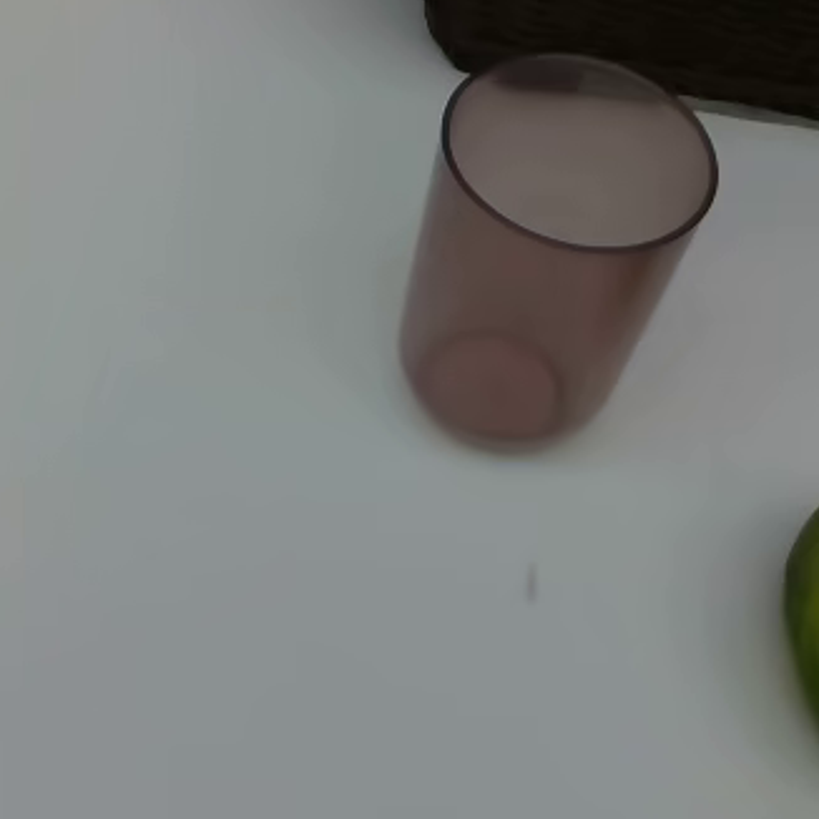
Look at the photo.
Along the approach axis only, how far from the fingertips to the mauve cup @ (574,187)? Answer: 29.2 centimeters
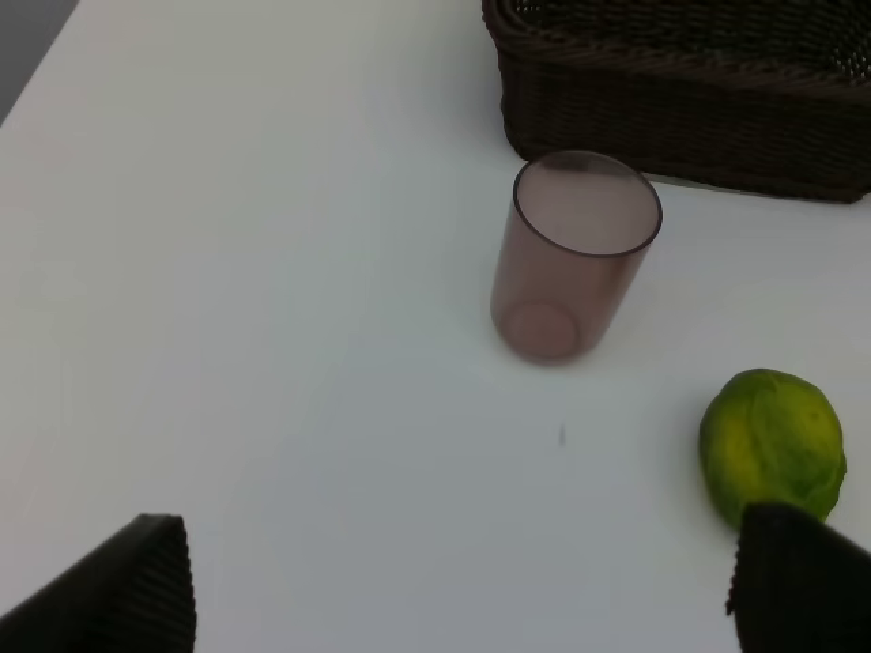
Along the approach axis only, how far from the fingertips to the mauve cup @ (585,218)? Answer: 29.2 centimeters
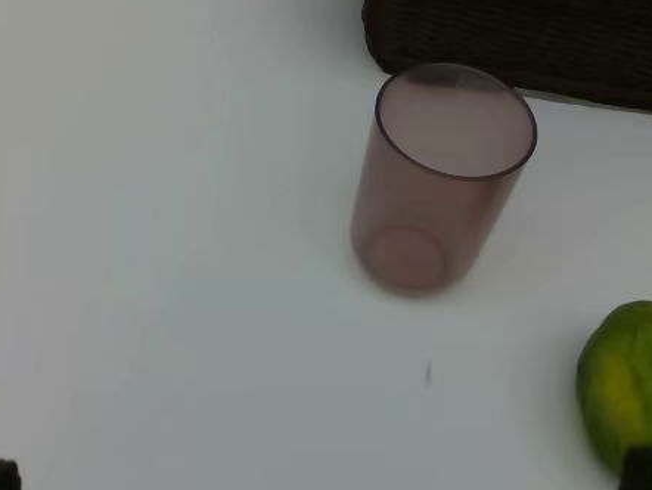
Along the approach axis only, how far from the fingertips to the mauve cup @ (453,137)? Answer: 29.2 centimeters
